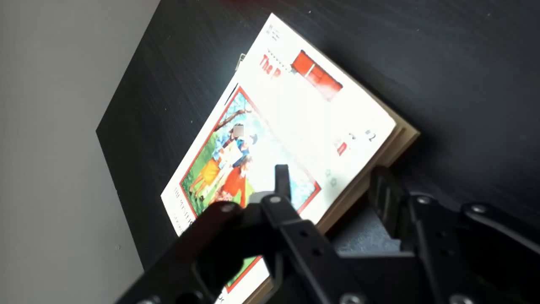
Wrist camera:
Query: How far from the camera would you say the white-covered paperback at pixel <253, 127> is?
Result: Around 228 mm
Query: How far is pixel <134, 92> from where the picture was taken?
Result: Around 423 mm
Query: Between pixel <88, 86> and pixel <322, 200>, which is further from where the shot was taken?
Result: Pixel <88, 86>
